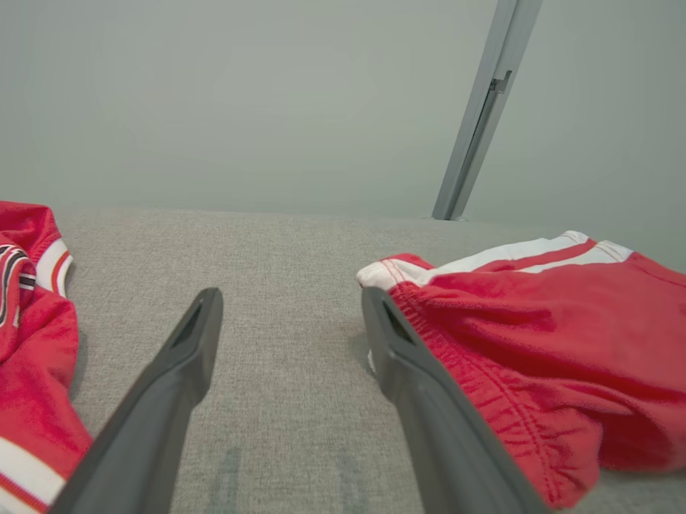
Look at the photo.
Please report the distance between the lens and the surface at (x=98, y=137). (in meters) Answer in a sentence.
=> In this image, the depth of the surface at (x=98, y=137) is roughly 0.544 m.
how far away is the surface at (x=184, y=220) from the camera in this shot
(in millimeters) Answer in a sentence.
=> Along the camera's viewing axis, the surface at (x=184, y=220) is 332 mm out.
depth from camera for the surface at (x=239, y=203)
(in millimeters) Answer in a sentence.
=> The estimated depth of the surface at (x=239, y=203) from the camera is 646 mm.
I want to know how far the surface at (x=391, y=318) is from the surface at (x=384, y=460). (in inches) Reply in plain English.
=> Straight-line distance, the surface at (x=391, y=318) to the surface at (x=384, y=460): 3.6 in.
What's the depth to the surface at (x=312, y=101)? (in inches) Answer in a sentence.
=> Relative to the camera, the surface at (x=312, y=101) sits at a depth of 22.7 in.
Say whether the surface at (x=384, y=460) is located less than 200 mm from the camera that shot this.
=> Yes.
